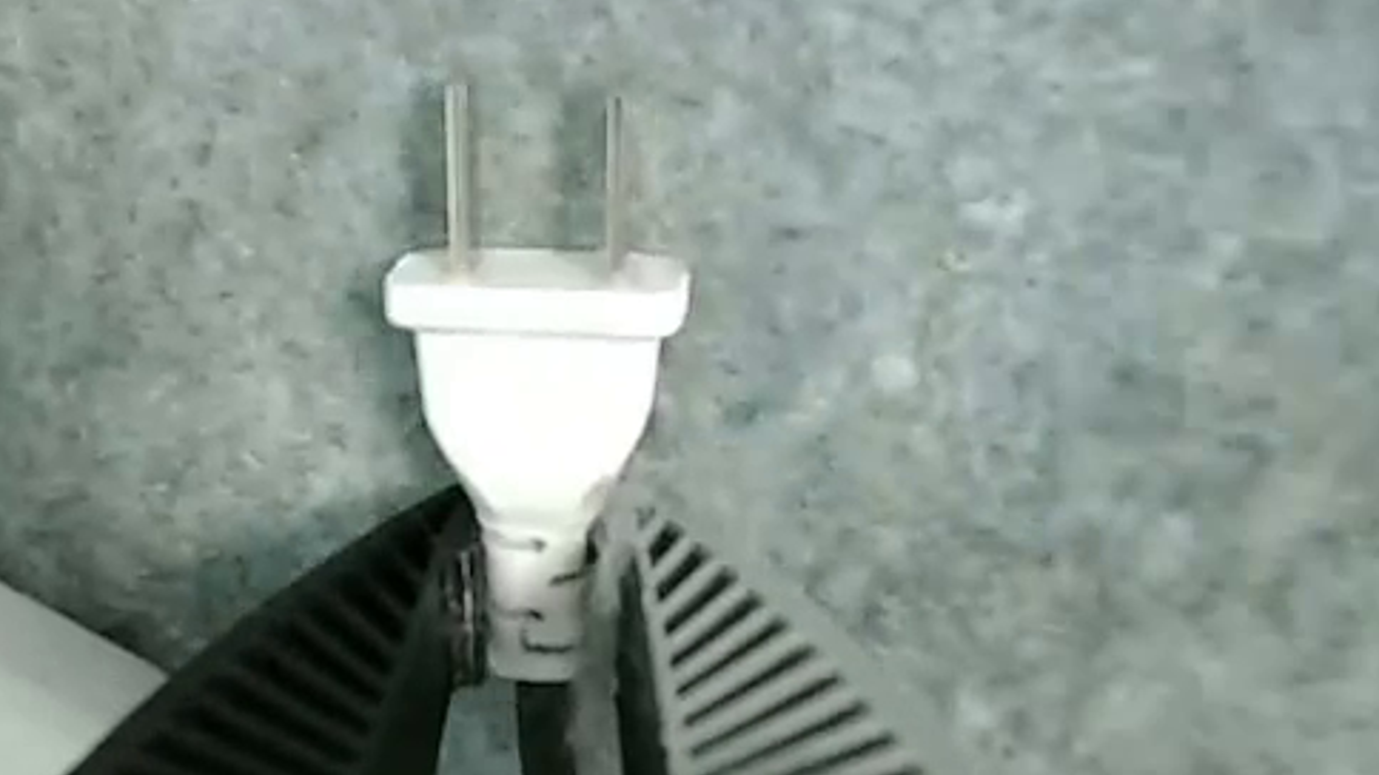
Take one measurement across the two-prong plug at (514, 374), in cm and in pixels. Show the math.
Real size: about 2.2 cm
Endpoints: (415, 342), (648, 417)
Apparent size = sqrt((648 - 415)^2 + (417 - 342)^2) = 245 px
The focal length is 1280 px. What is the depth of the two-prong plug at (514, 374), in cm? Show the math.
Distance from the camera = focal length * real size / apparent size = 1280 * 2.2 / 245 = 11.5 cm
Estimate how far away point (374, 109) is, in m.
0.124
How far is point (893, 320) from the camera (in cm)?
12.4
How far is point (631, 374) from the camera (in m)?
0.115
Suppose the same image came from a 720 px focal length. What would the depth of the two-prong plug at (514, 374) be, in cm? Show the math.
Distance from the camera = focal length * real size / apparent size = 720 * 2.2 / 245 = 6.5 cm
